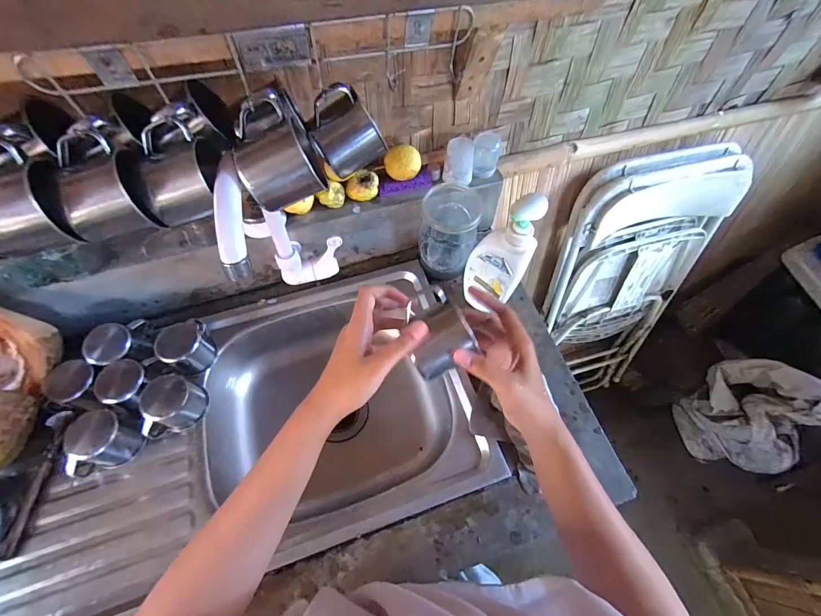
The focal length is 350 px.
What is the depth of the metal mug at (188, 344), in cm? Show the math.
Endpoints: (153, 349), (216, 349)
Physical size ≈ 10.1 cm
Size in pixels = 216 − 153 = 63 px
Distance from the camera = focal length × physical size ÷ size in pixels = 350 × 10.1 ÷ 63 = 56.1 cm
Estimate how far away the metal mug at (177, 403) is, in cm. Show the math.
Endpoints: (139, 401), (208, 401)
Physical size ≈ 10.3 cm
Size in pixels = 208 − 139 = 69 px
Distance from the camera = focal length × physical size ÷ size in pixels = 350 × 10.3 ÷ 69 = 52.2 cm
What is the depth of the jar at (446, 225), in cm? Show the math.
Endpoints: (453, 183), (445, 280)
Physical size ≈ 17.3 cm
Size in pixels = √((453 − 445)² + (280 − 183)²) = 97 px
Distance from the camera = focal length × physical size ÷ size in pixels = 350 × 17.3 ÷ 97 = 62.4 cm
